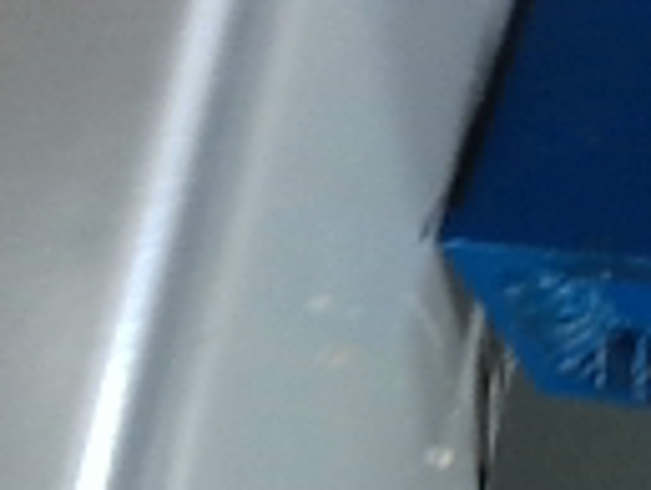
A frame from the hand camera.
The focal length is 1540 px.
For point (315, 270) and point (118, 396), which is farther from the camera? point (315, 270)
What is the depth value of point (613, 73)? roughly 17.0cm
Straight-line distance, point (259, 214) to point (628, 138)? roughly 6.7cm
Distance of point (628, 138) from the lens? roughly 16.4cm
